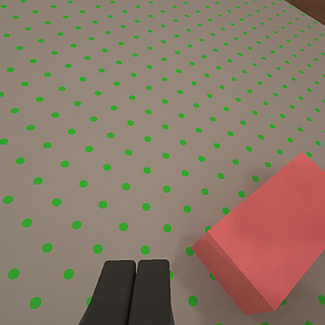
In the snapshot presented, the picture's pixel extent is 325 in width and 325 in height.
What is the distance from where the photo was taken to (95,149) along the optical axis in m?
0.19

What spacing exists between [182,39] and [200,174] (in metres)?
0.16

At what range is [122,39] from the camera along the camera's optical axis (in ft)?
0.86

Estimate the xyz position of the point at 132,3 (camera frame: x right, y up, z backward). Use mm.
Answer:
(-33, 174, -297)

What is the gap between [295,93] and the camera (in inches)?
10.42

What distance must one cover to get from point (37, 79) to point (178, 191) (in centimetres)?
14.1

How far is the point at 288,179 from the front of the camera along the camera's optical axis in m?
0.17

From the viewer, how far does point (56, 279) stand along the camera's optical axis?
145 mm

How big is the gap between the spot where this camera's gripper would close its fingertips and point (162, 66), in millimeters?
201

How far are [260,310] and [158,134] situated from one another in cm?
13.1

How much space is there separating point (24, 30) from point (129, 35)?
0.303 feet

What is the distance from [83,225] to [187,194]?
69 mm

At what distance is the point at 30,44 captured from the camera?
23.5cm

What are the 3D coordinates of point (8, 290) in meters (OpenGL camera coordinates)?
(-0.077, -0.064, -0.139)

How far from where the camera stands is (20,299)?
138 mm

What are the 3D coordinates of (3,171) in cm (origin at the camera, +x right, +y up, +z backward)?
(-9.8, -0.6, -17.1)

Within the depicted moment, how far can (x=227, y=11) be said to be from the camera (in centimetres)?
32.5

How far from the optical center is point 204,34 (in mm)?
290

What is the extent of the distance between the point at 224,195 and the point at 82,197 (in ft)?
0.31
